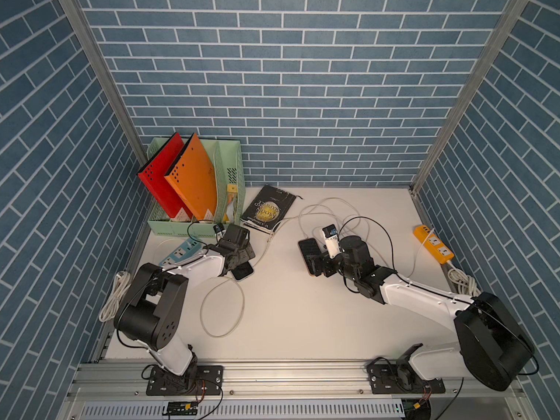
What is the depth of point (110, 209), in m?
0.928
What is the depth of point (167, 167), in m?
0.865
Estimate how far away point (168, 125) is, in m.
1.029
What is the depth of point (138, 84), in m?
0.911
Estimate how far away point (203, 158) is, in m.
1.058
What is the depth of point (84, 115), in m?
0.798
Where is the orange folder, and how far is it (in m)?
(188, 176), 0.866 m
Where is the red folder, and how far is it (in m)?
(151, 175), 0.876 m
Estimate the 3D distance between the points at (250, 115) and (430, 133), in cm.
70.8
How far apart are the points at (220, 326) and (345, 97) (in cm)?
86.8
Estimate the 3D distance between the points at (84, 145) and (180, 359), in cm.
65.3
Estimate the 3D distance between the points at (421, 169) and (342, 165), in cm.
34.9
